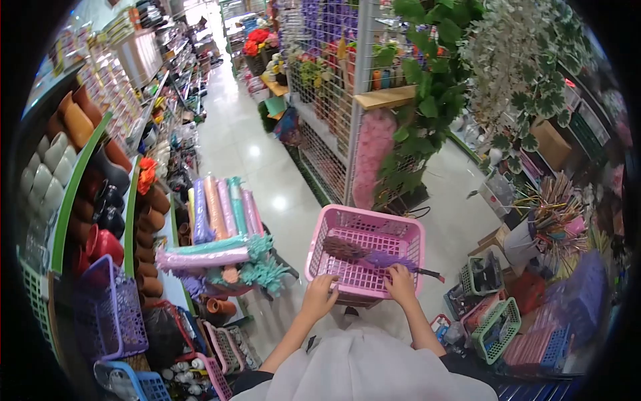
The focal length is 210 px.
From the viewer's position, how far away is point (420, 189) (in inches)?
69.15

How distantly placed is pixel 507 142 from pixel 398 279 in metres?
0.613

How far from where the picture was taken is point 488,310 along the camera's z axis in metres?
0.890

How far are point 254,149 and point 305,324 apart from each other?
22.627 feet

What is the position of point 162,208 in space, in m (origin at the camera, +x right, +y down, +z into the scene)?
(-0.984, 0.056, 0.951)

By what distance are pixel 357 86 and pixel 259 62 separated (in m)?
1.671

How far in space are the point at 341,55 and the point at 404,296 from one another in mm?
847

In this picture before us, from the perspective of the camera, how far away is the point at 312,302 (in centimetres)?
44.4

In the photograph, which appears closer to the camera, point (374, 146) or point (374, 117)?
point (374, 117)

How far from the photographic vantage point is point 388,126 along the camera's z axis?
2.450ft

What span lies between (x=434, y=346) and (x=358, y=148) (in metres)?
0.767

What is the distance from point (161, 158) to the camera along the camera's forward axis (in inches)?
47.28

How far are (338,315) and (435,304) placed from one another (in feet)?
2.471

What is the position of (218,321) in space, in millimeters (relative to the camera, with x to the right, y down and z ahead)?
(-705, 812, 1041)

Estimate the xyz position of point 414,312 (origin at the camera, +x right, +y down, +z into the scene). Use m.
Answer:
(0.233, 0.298, 0.437)

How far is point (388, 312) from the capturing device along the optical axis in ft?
4.043

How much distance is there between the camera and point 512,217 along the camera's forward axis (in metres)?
1.354

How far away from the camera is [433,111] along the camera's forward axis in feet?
2.064

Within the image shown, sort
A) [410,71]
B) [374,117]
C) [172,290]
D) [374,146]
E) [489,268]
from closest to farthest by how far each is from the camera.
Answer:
[410,71] → [374,117] → [374,146] → [172,290] → [489,268]

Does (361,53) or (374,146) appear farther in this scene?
(374,146)

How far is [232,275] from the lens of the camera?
0.517m

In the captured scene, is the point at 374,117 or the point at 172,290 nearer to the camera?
the point at 374,117

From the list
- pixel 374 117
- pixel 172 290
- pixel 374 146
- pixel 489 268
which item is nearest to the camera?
pixel 374 117
